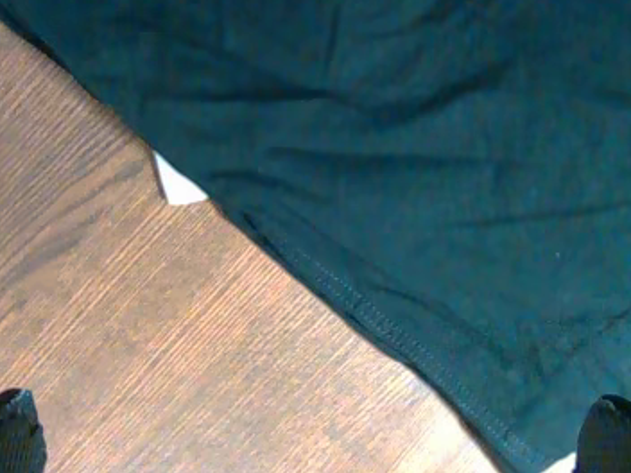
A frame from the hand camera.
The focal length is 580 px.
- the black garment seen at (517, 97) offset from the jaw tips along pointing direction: 23cm
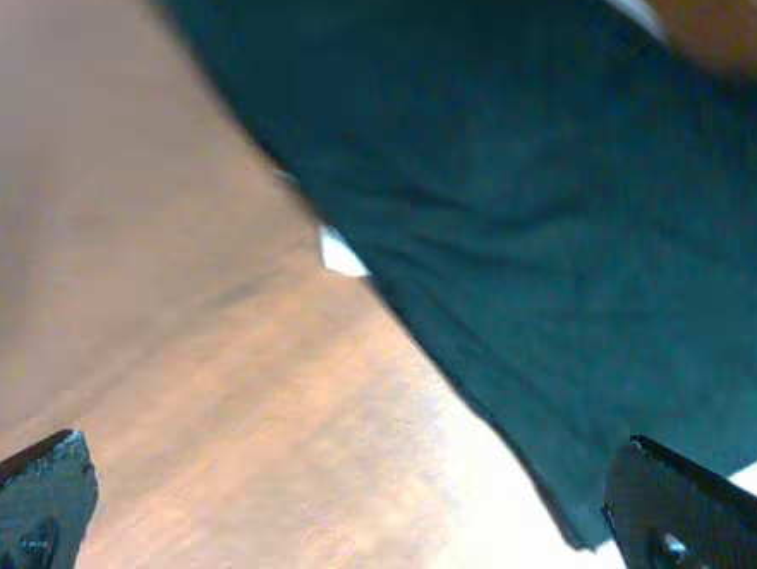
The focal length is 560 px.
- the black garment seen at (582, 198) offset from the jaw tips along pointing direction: 31cm
